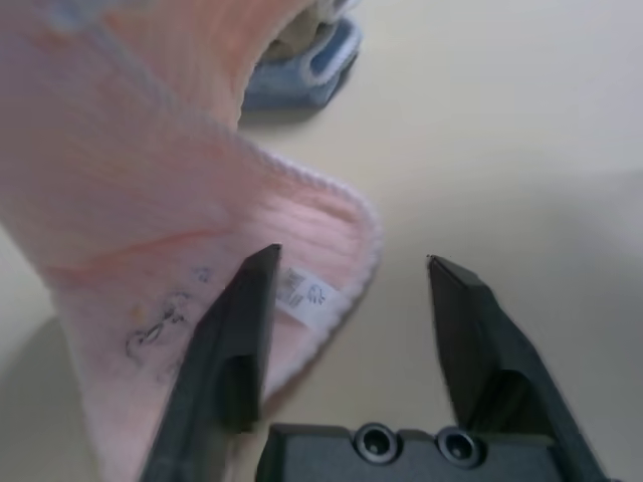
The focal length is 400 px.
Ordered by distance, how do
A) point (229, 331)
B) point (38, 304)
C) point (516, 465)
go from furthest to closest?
point (38, 304) > point (229, 331) > point (516, 465)

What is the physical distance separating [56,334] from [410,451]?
224 millimetres

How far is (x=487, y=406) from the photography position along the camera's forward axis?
0.087 metres

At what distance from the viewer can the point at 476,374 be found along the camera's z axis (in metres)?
0.088

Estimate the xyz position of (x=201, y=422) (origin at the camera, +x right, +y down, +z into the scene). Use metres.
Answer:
(-0.020, 0.030, 0.066)

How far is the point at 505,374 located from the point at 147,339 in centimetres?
13.0

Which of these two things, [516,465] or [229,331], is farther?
[229,331]

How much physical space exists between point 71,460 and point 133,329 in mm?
65

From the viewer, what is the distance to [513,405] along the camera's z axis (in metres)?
0.082

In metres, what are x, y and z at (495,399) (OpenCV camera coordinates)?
(0.038, 0.034, 0.085)

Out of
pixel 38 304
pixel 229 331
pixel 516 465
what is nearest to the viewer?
pixel 516 465

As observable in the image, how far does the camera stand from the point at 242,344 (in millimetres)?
81

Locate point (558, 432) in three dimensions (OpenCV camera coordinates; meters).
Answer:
(0.040, 0.032, 0.067)

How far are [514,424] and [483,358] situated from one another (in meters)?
0.014

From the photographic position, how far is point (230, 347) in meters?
0.080

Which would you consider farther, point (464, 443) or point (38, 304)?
point (38, 304)

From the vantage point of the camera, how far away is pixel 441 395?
149 millimetres

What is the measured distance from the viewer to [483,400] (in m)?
0.086

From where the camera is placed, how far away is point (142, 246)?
0.176m

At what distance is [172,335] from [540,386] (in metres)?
0.127

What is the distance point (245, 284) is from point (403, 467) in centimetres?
5.7

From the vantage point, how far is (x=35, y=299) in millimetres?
240
